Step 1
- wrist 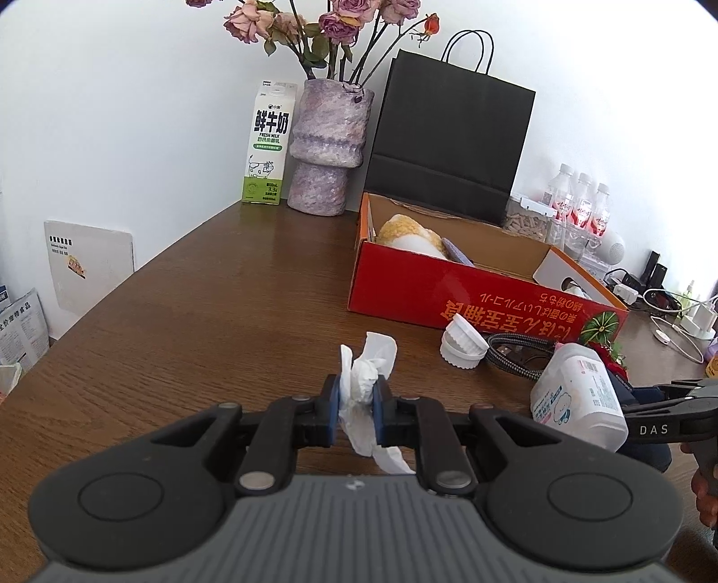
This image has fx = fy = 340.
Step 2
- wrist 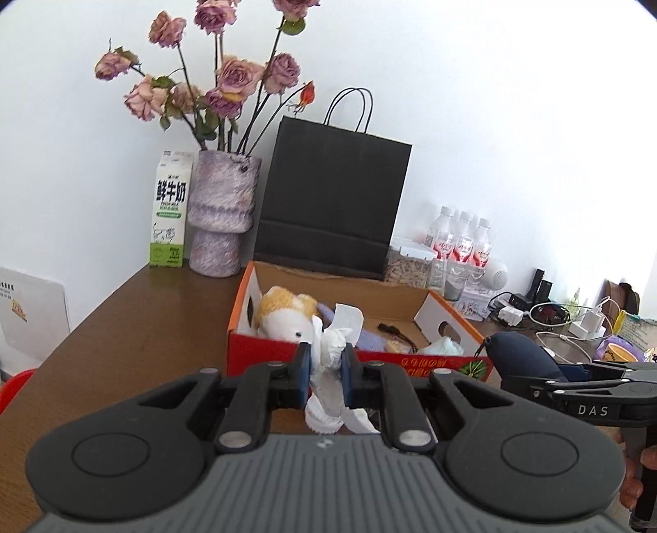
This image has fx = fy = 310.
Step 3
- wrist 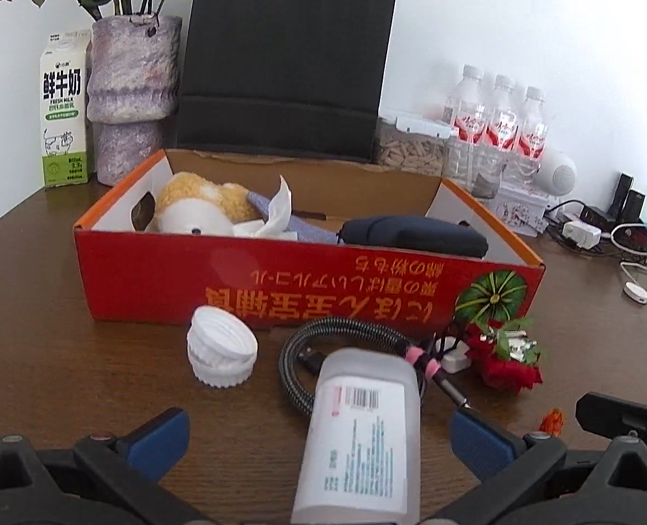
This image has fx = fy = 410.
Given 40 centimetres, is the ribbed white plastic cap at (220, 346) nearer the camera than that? yes
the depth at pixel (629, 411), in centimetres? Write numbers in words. thirteen centimetres
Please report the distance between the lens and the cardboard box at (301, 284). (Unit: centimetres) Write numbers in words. twenty-six centimetres
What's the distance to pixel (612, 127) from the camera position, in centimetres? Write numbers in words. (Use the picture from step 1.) fifty-three centimetres
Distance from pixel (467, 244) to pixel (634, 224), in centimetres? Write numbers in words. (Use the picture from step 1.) fifty-eight centimetres
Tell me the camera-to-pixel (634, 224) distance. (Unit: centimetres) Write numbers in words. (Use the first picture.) sixty-four centimetres
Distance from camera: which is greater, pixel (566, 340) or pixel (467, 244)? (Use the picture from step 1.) pixel (467, 244)
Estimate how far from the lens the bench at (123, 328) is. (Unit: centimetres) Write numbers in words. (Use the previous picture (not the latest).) thirty-four centimetres
